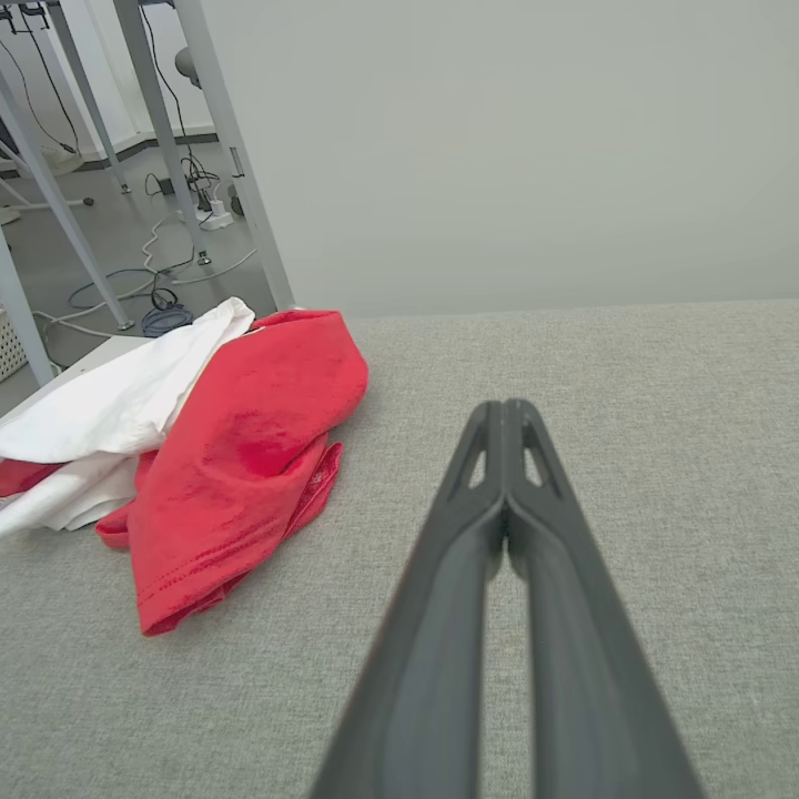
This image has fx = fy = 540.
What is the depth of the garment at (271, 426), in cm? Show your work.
Real size ≈ 18.6 cm
Edges: (139, 610), (344, 326)
Size in pixels = sqrt((344 - 139)^2 + (610 - 326)^2) = 350 px
Distance = focal length * real size / size in pixels = 540 * 18.6 / 350 = 28.7 cm
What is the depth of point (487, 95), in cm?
57.0
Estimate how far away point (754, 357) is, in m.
0.37
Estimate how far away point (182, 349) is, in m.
0.33
